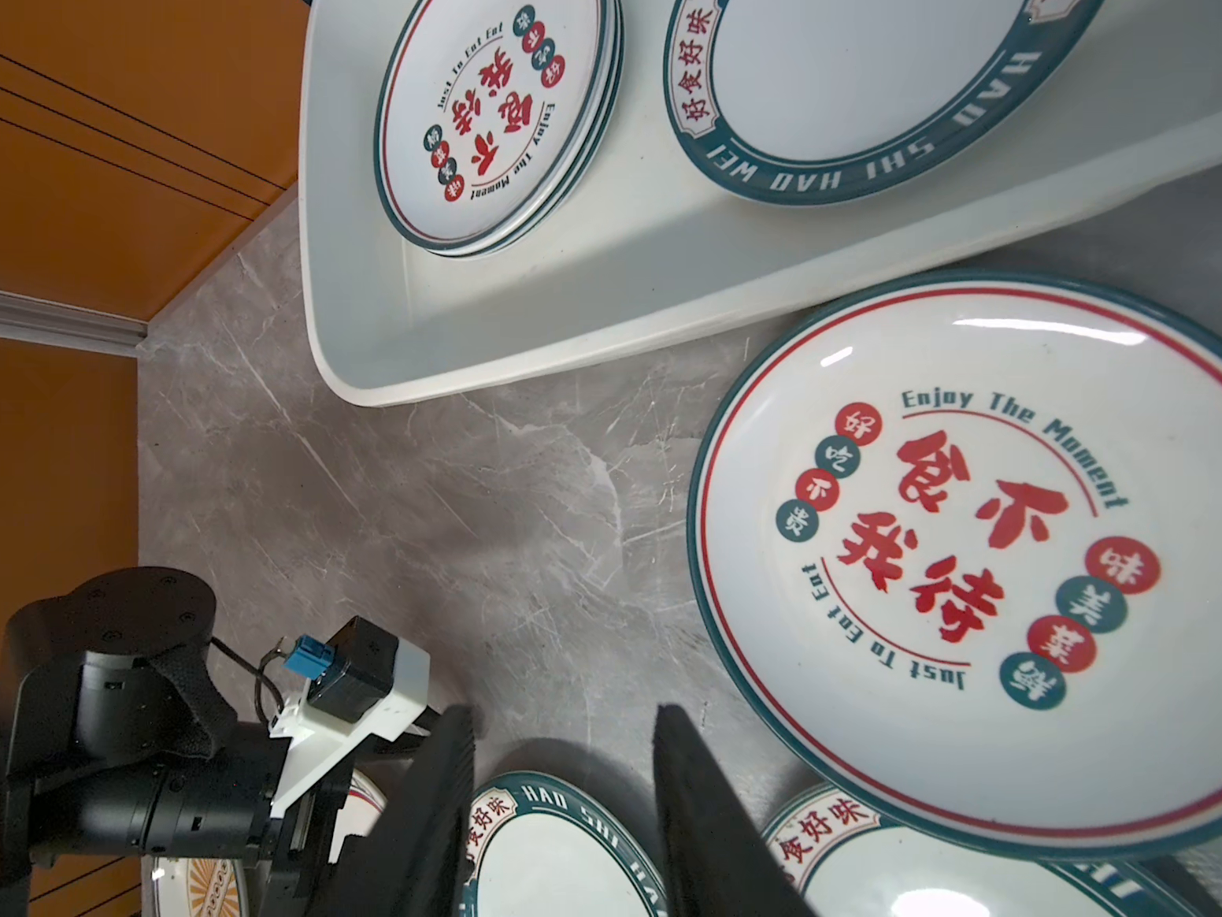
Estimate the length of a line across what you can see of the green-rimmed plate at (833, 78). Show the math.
Physical size: about 16.0 cm
Opposite edges: (664, 88), (1035, 88)
Size in pixels = 1035 - 664 = 371 px
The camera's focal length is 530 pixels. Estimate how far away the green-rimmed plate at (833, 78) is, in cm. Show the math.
Distance = focal length * physical size / size in pixels = 530 * 16.0 / 371 = 22.9 cm
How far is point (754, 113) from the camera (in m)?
0.274
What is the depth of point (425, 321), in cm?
40.1
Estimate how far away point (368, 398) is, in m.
0.304
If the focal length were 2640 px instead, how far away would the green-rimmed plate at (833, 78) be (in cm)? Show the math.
Distance = focal length * physical size / size in pixels = 2640 * 16.0 / 371 = 113.9 cm
